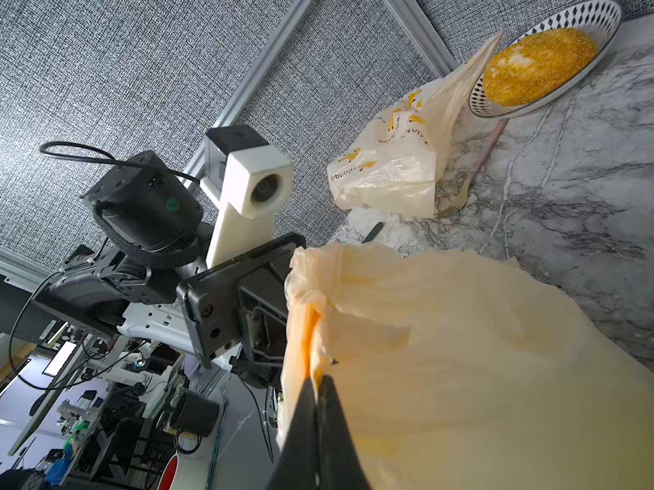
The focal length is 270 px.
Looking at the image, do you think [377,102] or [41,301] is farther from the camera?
[377,102]

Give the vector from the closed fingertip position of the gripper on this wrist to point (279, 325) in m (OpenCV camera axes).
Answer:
(-0.030, 0.001, 0.087)

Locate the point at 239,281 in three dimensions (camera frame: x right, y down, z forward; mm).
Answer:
(-57, 22, 178)

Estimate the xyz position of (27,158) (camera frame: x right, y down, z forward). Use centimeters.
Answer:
(-66.5, -17.9, 58.0)

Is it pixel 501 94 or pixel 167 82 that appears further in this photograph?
pixel 167 82

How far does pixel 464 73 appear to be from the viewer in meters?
0.561

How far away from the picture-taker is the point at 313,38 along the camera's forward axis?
0.680 m

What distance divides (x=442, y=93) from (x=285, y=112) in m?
0.380

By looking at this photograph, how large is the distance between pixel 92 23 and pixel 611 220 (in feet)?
3.036

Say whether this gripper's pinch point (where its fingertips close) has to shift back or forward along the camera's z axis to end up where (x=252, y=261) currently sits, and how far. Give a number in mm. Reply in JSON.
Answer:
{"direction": "forward", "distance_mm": 94}

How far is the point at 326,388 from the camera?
8.6 centimetres

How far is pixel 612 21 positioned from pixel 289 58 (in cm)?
59.3

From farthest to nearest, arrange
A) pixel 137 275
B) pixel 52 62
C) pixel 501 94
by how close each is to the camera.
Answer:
pixel 52 62, pixel 501 94, pixel 137 275

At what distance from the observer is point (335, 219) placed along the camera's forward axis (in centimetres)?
85.7

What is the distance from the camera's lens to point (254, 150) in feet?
0.504

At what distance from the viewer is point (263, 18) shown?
63.2 centimetres

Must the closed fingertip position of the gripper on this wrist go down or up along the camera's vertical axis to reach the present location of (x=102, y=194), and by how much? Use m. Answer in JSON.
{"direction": "up", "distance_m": 0.083}

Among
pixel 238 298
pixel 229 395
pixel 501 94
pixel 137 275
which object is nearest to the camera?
pixel 238 298

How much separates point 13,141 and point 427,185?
86.1 cm

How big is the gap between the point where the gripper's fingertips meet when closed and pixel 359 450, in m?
0.033

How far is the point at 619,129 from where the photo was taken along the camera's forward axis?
345 mm

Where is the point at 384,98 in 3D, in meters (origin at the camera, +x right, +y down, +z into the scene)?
(0.165, -0.395, 0.785)

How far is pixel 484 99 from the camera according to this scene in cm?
54.2

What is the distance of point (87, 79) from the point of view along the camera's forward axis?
1.866 ft

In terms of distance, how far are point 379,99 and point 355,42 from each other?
5.87 inches

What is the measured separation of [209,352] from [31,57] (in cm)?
76.0

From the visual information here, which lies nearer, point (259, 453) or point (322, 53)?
point (259, 453)
